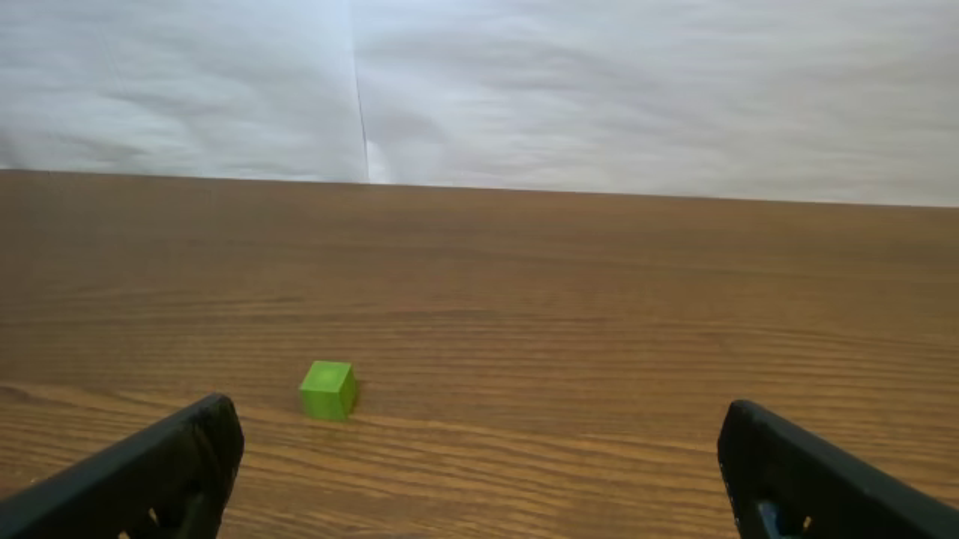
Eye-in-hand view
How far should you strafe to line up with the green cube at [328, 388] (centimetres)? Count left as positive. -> 9.5
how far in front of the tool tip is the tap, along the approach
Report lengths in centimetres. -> Can't see any tap.
